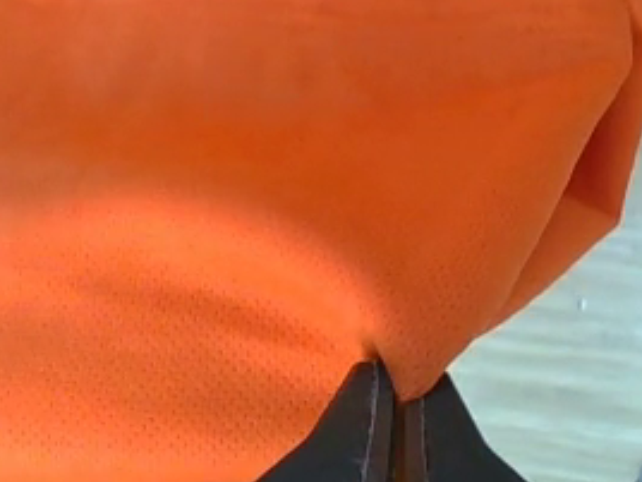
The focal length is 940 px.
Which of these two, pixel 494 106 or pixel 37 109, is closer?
pixel 494 106

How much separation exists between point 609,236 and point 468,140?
8.9 centimetres

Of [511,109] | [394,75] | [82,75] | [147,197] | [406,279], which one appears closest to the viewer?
[406,279]

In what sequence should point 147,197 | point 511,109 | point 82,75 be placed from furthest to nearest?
point 82,75
point 511,109
point 147,197

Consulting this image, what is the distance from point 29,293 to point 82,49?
13.7 centimetres

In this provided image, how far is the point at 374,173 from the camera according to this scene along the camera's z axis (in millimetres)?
188

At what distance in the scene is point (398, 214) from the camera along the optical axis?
165mm

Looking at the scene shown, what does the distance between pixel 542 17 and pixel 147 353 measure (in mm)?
144

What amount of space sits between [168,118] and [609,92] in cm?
11.4

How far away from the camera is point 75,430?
0.532ft

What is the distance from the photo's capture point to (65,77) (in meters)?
0.285

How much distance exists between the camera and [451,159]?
193mm

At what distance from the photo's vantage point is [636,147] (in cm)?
25.5

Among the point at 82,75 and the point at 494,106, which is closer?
the point at 494,106

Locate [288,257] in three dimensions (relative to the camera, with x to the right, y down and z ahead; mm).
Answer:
(-5, 3, 153)

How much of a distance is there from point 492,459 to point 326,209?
72mm

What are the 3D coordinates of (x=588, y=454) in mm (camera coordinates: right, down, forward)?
(87, 70, 297)

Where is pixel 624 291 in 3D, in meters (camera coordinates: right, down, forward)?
(0.091, 0.015, 0.275)

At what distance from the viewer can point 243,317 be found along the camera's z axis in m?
0.160

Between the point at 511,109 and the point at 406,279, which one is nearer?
the point at 406,279

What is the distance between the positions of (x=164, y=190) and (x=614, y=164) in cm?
14.0

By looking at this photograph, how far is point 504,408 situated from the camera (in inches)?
12.09

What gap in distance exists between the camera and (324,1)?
270mm
